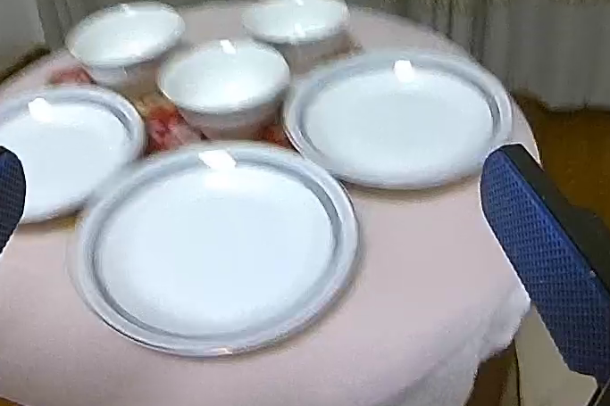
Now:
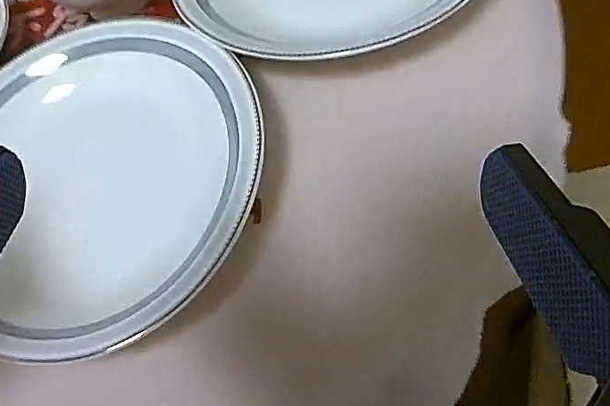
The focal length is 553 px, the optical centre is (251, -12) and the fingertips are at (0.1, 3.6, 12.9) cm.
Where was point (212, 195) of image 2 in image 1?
[312, 271]
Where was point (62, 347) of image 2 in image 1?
[200, 347]
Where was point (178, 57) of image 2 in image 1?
[293, 175]
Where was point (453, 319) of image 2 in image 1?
[463, 361]
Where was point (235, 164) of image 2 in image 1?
[335, 253]
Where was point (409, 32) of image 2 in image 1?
[447, 179]
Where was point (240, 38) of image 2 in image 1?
[338, 168]
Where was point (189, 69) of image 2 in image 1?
[302, 184]
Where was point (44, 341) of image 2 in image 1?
[182, 344]
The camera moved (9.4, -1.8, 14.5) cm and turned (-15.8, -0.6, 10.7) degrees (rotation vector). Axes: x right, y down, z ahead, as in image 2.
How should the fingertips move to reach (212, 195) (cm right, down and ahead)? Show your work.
Same point in image 1: (312, 271)
Lens distortion: too large to triangulate
Estimated depth ≈ 24.8 cm
Right of the camera ≈ -1.9 cm
Down from the camera ≈ 9.8 cm
From the fingertips = (right, down, depth) - fingertips = (-1.9, 9.8, 24.8) - (0.1, 3.6, 12.9) = (-2.0, 6.2, 11.9) cm
Between the fingers? no
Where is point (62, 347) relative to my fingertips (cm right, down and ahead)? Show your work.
Same point in image 1: (200, 347)
Lens distortion: too large to triangulate
Estimated depth ≈ 19.1 cm
Right of the camera ≈ -8.1 cm
Down from the camera ≈ 15.5 cm
From the fingertips = (right, down, depth) - fingertips = (-8.1, 15.5, 19.1) - (0.1, 3.6, 12.9) = (-8.2, 11.9, 6.2) cm
Between the fingers? no
